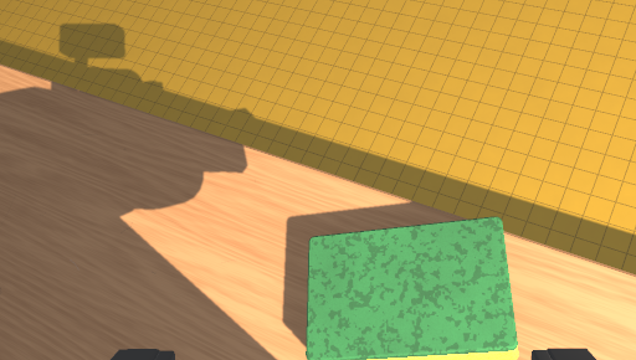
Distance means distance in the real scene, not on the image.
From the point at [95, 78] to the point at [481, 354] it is 140.2 centimeters.
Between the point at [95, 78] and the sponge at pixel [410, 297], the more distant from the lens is the point at [95, 78].
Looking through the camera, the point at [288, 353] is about 32.8 centimeters away.
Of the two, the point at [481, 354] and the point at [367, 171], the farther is the point at [367, 171].
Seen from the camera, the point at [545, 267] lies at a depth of 30.5 centimeters.
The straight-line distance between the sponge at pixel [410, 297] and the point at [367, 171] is 86.1 centimeters.
